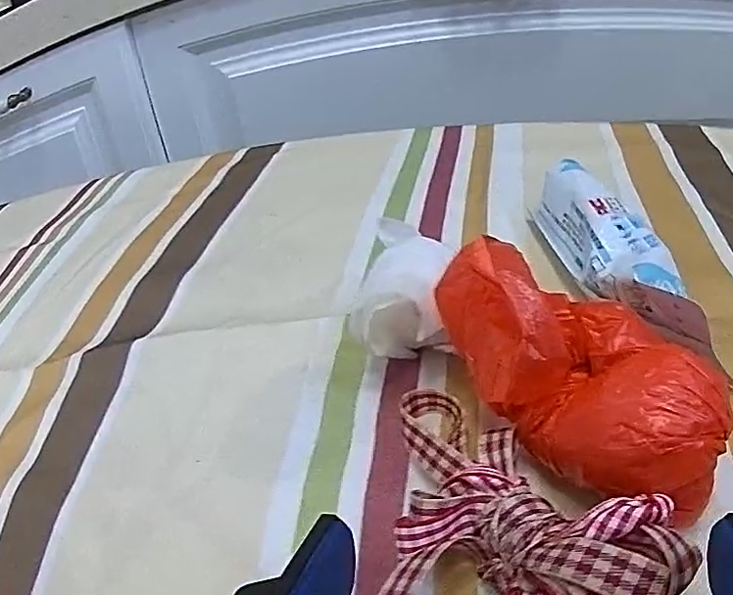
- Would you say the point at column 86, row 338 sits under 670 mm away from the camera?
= yes
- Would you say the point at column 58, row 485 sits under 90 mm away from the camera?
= no
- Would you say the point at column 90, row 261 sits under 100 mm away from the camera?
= no
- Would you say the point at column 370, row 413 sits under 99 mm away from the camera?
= no
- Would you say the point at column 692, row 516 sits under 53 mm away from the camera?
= no
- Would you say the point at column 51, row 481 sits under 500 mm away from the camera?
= yes
